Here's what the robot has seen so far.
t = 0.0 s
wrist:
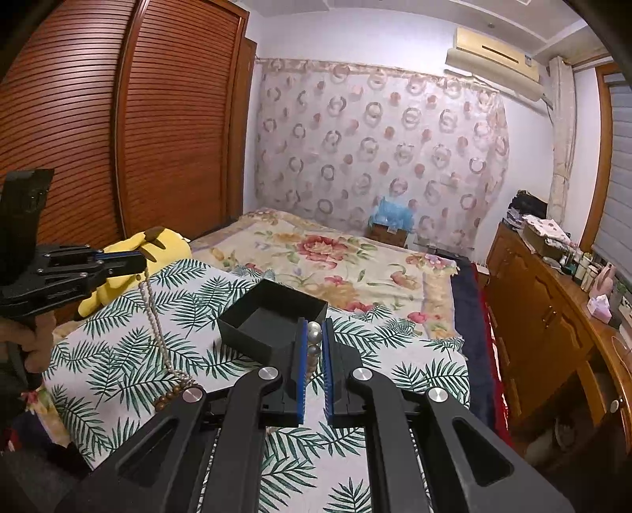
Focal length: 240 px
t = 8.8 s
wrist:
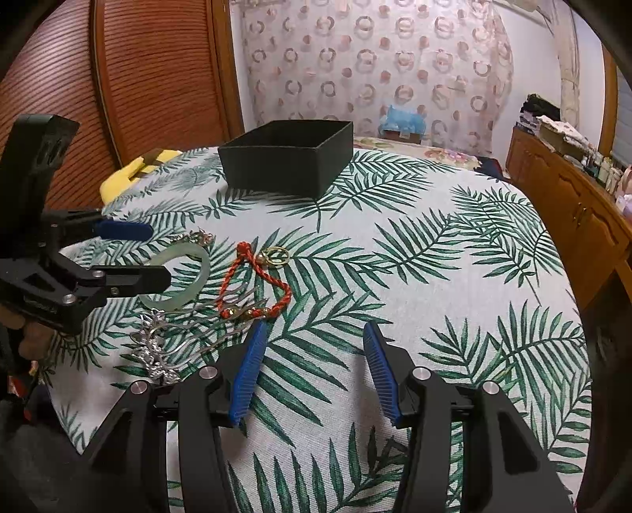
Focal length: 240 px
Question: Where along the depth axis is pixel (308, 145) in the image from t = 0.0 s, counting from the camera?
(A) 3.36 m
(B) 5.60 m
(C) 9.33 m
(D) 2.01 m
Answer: D

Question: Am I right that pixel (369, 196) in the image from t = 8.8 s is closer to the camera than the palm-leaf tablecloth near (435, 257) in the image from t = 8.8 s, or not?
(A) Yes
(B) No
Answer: B

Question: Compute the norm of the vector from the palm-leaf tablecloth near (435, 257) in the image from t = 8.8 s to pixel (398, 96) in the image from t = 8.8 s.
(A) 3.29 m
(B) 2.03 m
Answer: B

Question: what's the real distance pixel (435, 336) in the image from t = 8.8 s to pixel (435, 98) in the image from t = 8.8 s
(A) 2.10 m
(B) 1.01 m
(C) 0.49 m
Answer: A

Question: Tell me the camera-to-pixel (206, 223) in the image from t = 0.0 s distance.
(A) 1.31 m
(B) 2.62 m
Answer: A

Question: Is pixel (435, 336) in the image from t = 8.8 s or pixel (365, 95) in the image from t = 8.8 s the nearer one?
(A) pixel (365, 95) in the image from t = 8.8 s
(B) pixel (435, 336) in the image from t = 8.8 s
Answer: B

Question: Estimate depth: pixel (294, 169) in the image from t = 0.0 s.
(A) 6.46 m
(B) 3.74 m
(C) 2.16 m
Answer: C

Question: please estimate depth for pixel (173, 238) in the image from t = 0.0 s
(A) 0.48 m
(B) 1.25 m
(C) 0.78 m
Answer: C

